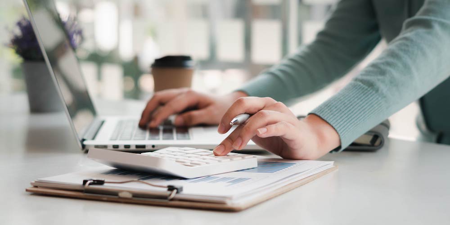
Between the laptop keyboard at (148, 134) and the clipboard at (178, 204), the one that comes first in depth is the clipboard.
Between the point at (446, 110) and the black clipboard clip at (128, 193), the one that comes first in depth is the black clipboard clip at (128, 193).
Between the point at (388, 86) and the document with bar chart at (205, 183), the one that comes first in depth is the document with bar chart at (205, 183).
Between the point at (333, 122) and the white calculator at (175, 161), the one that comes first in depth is the white calculator at (175, 161).
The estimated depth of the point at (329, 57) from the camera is 139 centimeters.
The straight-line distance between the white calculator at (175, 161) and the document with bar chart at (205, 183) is 4 centimeters.
